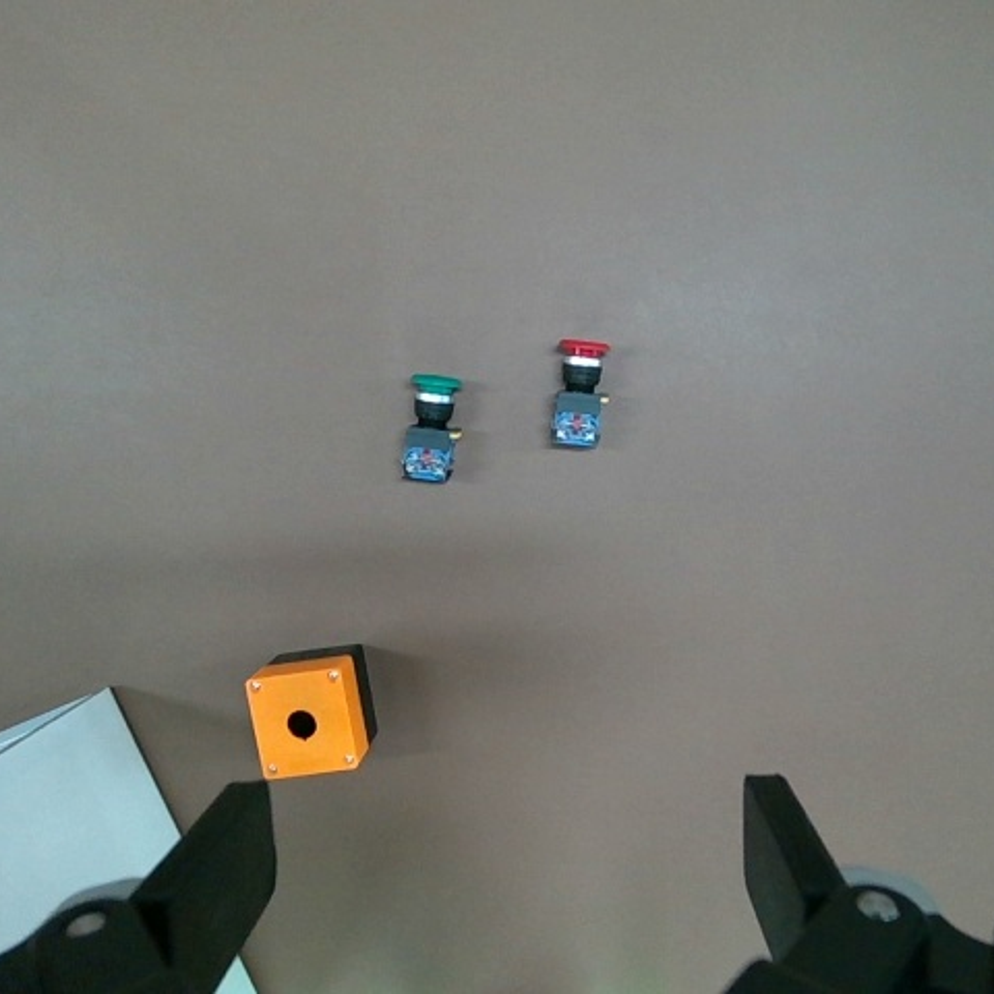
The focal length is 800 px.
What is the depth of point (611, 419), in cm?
62.2
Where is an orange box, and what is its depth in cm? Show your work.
Position in the image: (311, 703)
Endpoints: (301, 653), (323, 771)
Apparent size = sqrt((323 - 301)**2 + (771 - 653)**2) = 120 px
Real size ~ 9.0 cm
Depth = focal length * real size / apparent size = 800 * 9.0 / 120 = 60.0 cm
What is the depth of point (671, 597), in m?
0.639
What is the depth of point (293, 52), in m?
0.590
